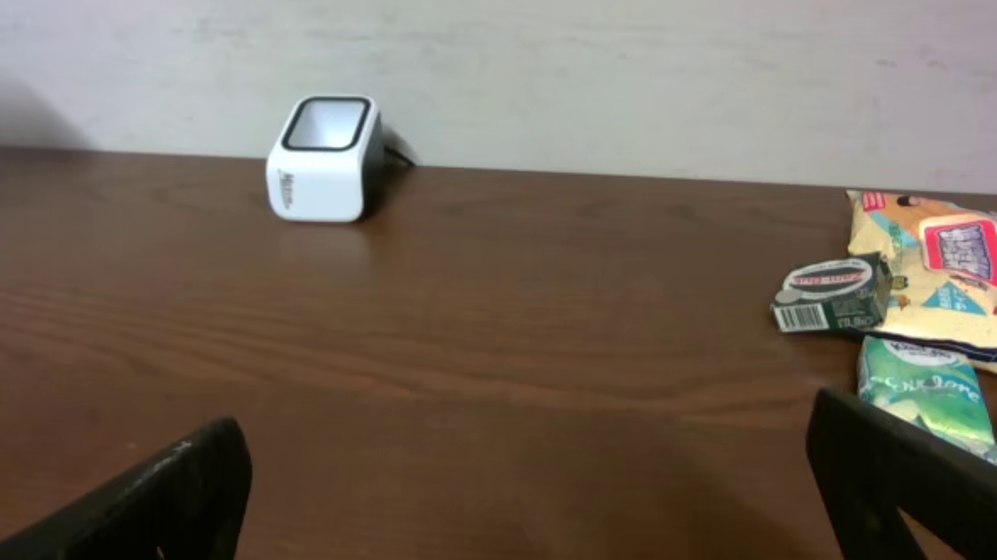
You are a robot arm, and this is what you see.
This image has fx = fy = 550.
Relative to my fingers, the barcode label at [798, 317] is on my right.
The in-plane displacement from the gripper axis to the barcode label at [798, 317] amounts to 0.19 meters to the right and 0.12 meters down.
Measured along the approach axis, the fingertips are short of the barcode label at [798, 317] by 0.24 meters.
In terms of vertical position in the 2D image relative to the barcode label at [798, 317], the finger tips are further down.
